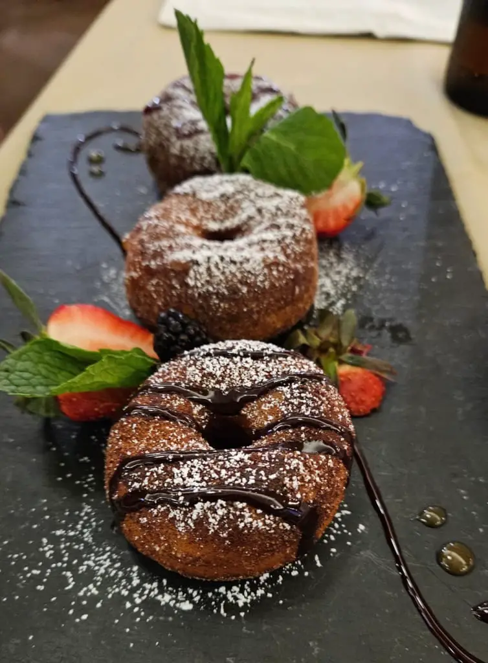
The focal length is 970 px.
range the blackberry located at 177,335 to the donut located at 230,460 - 0.062 m
the blackberry located at 177,335 depth from viewpoint - 0.351 m
Distance (the spot at pixel 336,342, the spot at pixel 378,210) - 0.111 m
